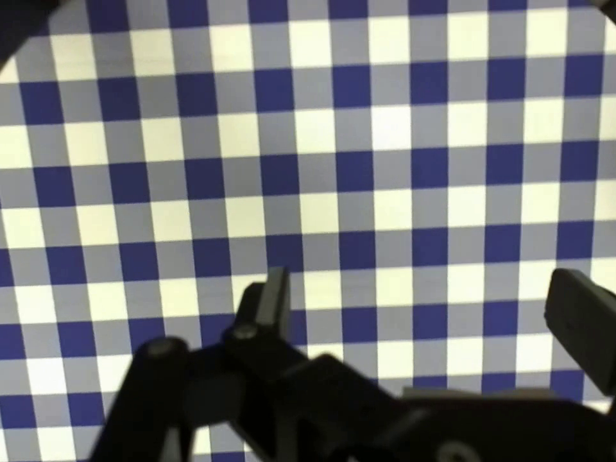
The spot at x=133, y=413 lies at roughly 8.9 cm from the camera.
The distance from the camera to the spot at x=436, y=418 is 8.2 cm.
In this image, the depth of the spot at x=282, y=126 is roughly 50.5 cm.
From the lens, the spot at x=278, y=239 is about 53.0 cm away.
